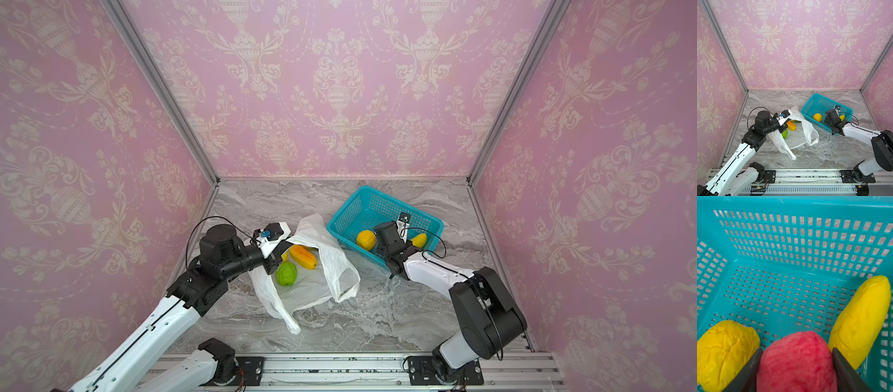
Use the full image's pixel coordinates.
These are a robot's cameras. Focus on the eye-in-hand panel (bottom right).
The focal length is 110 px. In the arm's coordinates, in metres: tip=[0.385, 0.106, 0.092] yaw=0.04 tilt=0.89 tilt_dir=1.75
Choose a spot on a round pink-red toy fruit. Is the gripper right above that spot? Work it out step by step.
Round pink-red toy fruit: pixel (797, 365)
Spot straight below the gripper: (796, 354)
Offset right in the picture ≈ 0.003 m
Offset up in the picture ≈ -0.006 m
Picture right, in the arm's axes = (cos(yaw), sin(yaw)) = (cos(0.04), sin(0.04)) = (0.999, 0.040)
Picture up, in the arm's axes = (-sin(yaw), cos(yaw)) = (-0.040, 0.999)
Move = offset right * picture right + offset up * picture up = 0.003 * (0.999, 0.040) + (-0.006) * (-0.040, 0.999) = (0.003, -0.006) m
Target = tip + move = (0.385, 0.106) + (0.003, -0.006) = (0.388, 0.100) m
Distance to move = sqrt(0.003^2 + (-0.006)^2) = 0.007 m
Lined up (within 0.02 m)? 0.007 < 0.02, so yes
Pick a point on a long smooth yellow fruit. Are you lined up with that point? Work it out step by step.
Long smooth yellow fruit: pixel (860, 321)
Spot straight below the gripper: (796, 354)
Offset right in the picture ≈ 0.067 m
Offset up in the picture ≈ 0.028 m
Picture right, in the arm's axes = (cos(yaw), sin(yaw)) = (cos(0.04), sin(0.04)) = (0.999, 0.040)
Picture up, in the arm's axes = (-sin(yaw), cos(yaw)) = (-0.040, 0.999)
Move = offset right * picture right + offset up * picture up = 0.067 * (0.999, 0.040) + 0.028 * (-0.040, 0.999) = (0.066, 0.031) m
Target = tip + move = (0.385, 0.106) + (0.066, 0.031) = (0.451, 0.137) m
Distance to move = sqrt(0.066^2 + 0.031^2) = 0.073 m
Lined up (within 0.02 m)? 0.073 >= 0.02, so no
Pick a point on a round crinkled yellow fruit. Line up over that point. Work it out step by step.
Round crinkled yellow fruit: pixel (724, 353)
Spot straight below the gripper: (796, 354)
Offset right in the picture ≈ -0.080 m
Offset up in the picture ≈ -0.001 m
Picture right, in the arm's axes = (cos(yaw), sin(yaw)) = (cos(0.04), sin(0.04)) = (0.999, 0.040)
Picture up, in the arm's axes = (-sin(yaw), cos(yaw)) = (-0.040, 0.999)
Move = offset right * picture right + offset up * picture up = -0.080 * (0.999, 0.040) + (-0.001) * (-0.040, 0.999) = (-0.080, -0.004) m
Target = tip + move = (0.385, 0.106) + (-0.080, -0.004) = (0.305, 0.102) m
Distance to move = sqrt((-0.080)^2 + (-0.004)^2) = 0.080 m
Lined up before moving (within 0.02 m)? 0.080 >= 0.02, so no
